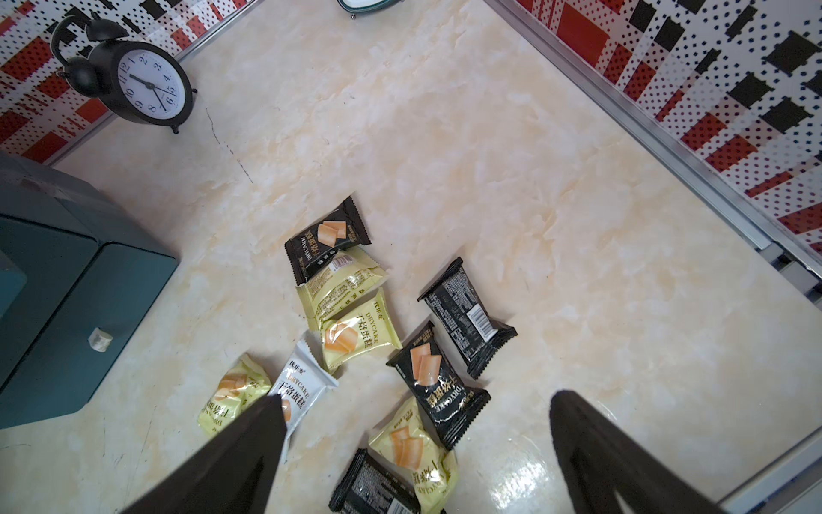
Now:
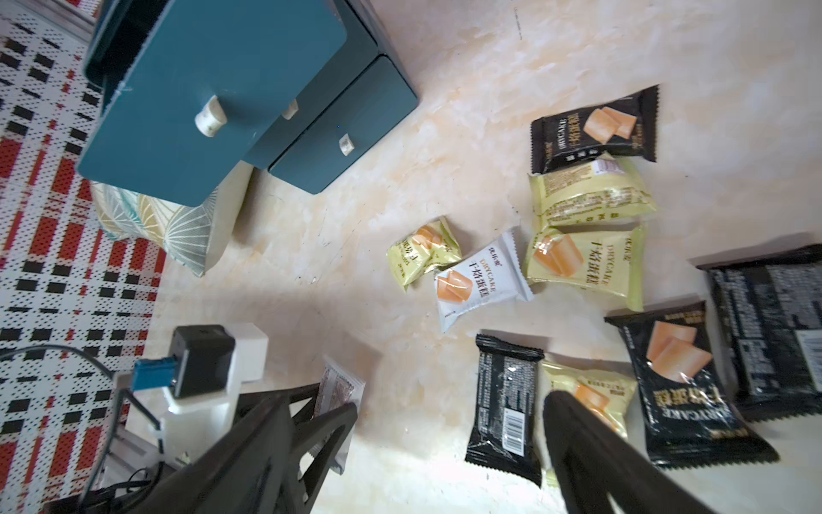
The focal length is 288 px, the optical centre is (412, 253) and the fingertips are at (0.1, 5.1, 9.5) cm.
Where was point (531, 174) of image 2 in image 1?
[298, 286]
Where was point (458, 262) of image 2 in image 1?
[269, 390]
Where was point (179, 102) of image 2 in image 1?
out of view
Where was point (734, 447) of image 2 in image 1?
[473, 406]
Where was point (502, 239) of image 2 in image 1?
[298, 348]
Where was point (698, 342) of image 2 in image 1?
[432, 351]
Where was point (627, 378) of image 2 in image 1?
[410, 399]
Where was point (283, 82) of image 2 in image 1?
out of view
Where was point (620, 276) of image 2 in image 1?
[382, 330]
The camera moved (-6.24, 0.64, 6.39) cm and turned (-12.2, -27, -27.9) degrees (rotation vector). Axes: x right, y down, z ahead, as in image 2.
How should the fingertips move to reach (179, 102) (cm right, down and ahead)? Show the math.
Match in image 1: out of view, so can't triangulate
Depth by eye ≈ 17.6 cm
Right of the camera ≈ -14.4 cm
Down from the camera ≈ -8.6 cm
From the fingertips = (right, down, depth) − fingertips = (-14.4, -8.6, 17.6) − (0.1, 5.1, 9.5) = (-14.5, -13.7, 8.1) cm
Would closing now pinch that exact spot? no
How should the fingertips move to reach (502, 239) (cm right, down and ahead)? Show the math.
Match in image 1: (298, 348)
Lens distortion: small
With the camera's turn undone = (298, 348) rotated by (12.2, 27, 27.9) degrees = (423, 254)
Disparity in x = 423 − 502 = -79 px
Pixels from centre = 423 − 412 = 11 px
Depth = (focal length × move right − pixels from centre × move ahead) ÷ disparity = (288 × (-6.24) − 11 × 6.39) ÷ (-79) = (-1797.12 − 70.29) ÷ (-79) = -1867.41 ÷ (-79) = 23.6 cm
Right of the camera ≈ 7.4 cm
Down from the camera ≈ -1.0 cm
From the fingertips = (right, down, depth) − fingertips = (7.4, -1.0, 23.6) − (0.1, 5.1, 9.5) = (7.3, -6.1, 14.1) cm
Would closing now pinch that exact spot? no
